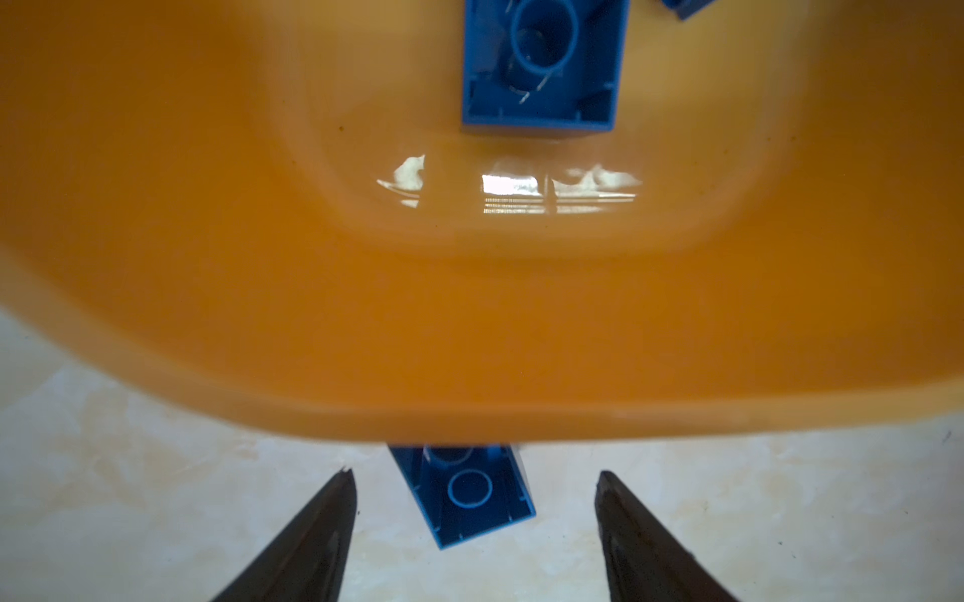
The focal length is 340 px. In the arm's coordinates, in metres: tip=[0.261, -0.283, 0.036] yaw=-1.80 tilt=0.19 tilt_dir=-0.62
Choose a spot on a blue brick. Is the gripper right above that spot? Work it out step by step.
Blue brick: at (470, 513)
Where the gripper would land: (471, 471)
Offset right in the image ≈ 0.000 m
Offset up in the image ≈ -0.014 m
Image right, in the arm's axes = (cos(yaw), sin(yaw)) = (cos(-1.80), sin(-1.80)) = (-0.227, -0.974)
Image up, in the arm's axes = (-sin(yaw), cos(yaw)) = (0.974, -0.227)
Move = offset right * image right + offset up * image up = 0.000 * (-0.227, -0.974) + (-0.014) * (0.974, -0.227) = (-0.014, 0.003) m
Goal = tip + move = (0.261, -0.283) + (-0.014, 0.003) = (0.247, -0.280) m
Distance to move = sqrt((-0.014)^2 + 0.003^2) = 0.014 m
Lined up (within 0.02 m)? 0.014 < 0.02, so yes
